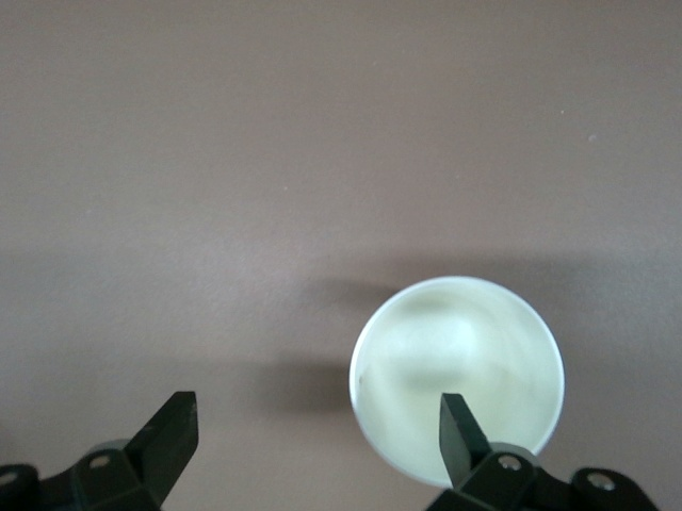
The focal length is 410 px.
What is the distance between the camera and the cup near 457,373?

That's 22.6 centimetres.

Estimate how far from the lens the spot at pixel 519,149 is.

That's 23.5 centimetres.

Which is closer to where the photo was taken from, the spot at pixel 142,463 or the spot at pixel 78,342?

That would be the spot at pixel 142,463.

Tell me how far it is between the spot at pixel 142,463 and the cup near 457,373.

It's about 16.3 centimetres.

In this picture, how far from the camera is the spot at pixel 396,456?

Around 15.6 centimetres.

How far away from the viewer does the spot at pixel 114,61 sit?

Somewhere near 25.6 centimetres.

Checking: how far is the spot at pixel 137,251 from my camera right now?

Close to 24.9 centimetres.

